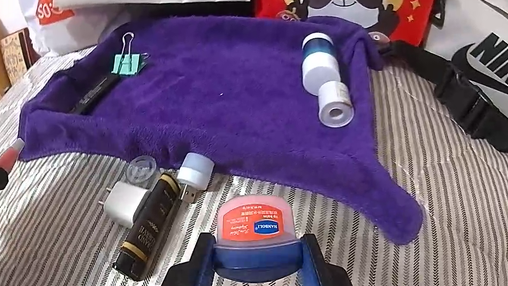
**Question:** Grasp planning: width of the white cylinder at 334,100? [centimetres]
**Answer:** 2.7 centimeters

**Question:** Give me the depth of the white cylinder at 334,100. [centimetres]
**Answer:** 22.0 centimeters

